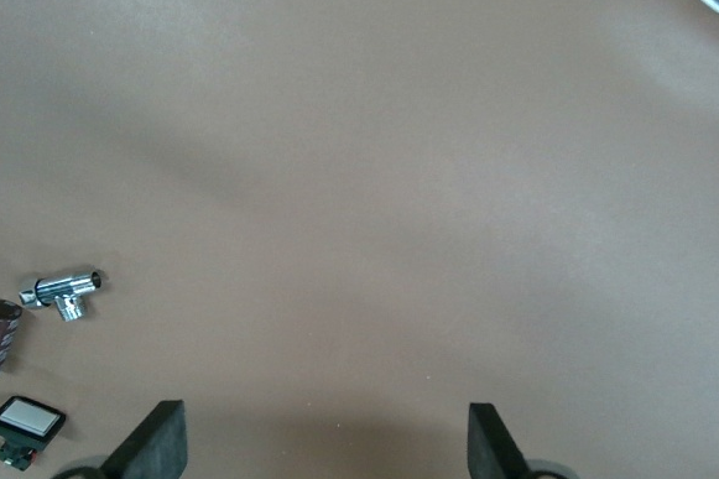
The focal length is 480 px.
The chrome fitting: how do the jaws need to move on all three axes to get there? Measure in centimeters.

left by 22.8, up by 0.7 and forward by 22.5

